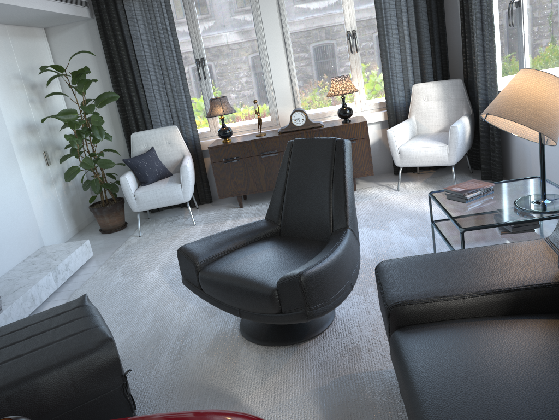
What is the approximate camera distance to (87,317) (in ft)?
6.45

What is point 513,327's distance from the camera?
1.45 m

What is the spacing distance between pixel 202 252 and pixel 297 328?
1.88 ft

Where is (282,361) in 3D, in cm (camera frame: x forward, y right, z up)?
(207, 1, -73)

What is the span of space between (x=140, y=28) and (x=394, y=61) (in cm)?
230

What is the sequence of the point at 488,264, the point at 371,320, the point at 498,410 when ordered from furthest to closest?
the point at 371,320 → the point at 488,264 → the point at 498,410

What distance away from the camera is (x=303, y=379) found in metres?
1.93

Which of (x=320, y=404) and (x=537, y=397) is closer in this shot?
(x=537, y=397)

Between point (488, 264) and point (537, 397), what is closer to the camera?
point (537, 397)

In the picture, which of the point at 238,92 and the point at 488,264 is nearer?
the point at 488,264

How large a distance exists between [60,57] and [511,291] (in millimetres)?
4440

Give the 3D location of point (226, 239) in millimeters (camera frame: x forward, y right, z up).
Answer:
(2455, -270, -249)

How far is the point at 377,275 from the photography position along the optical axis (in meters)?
1.80

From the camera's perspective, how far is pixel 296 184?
2.51m

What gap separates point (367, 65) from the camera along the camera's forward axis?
14.7 feet

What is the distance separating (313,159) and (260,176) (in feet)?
6.12

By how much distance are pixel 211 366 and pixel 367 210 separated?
2012 mm

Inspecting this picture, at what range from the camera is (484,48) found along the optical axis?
3.67 meters

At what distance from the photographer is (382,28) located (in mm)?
4231

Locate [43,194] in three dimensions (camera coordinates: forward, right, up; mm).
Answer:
(4127, -2010, -33)

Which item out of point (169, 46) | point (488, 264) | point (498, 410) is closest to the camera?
point (498, 410)

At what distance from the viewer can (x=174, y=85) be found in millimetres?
4474

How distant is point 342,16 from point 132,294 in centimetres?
300
